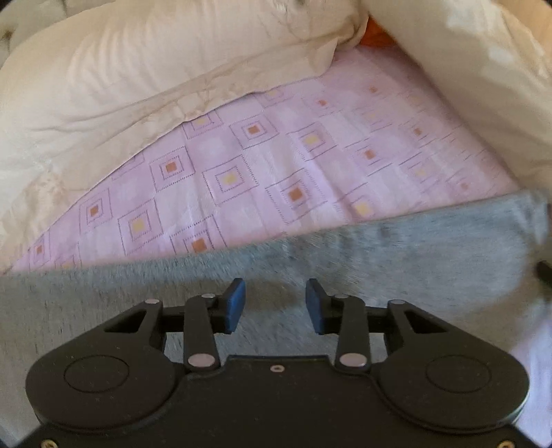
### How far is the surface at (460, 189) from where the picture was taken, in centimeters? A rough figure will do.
Around 21 centimeters.

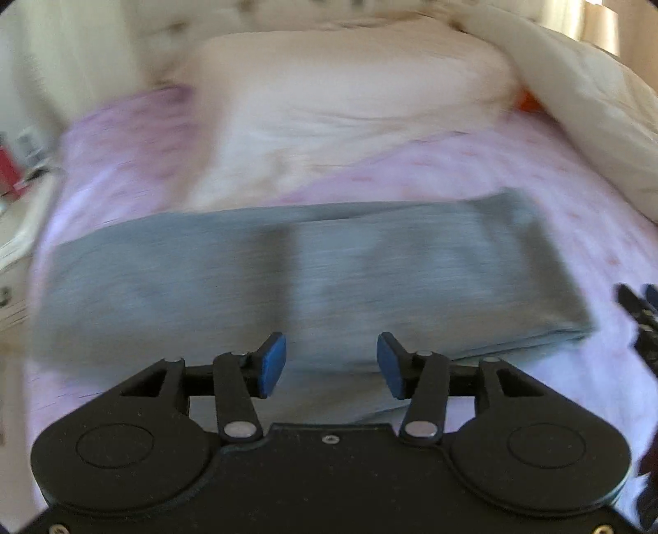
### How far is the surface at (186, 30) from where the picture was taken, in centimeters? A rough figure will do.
Around 48 centimeters.

